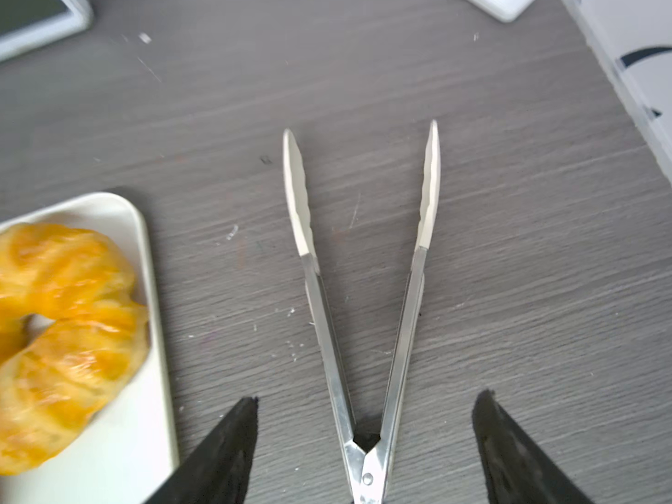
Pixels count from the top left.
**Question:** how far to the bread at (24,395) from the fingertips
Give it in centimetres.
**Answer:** around 19.3 centimetres

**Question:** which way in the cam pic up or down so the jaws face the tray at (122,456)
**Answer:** down

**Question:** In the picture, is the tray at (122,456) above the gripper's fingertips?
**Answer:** no

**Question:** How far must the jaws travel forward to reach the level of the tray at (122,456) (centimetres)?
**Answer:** around 5.0 centimetres

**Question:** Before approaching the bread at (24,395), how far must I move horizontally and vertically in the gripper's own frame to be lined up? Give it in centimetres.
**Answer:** left 17.9 centimetres and down 5.5 centimetres

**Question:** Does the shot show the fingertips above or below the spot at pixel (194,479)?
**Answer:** above

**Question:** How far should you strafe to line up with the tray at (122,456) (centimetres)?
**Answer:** left 14.7 centimetres

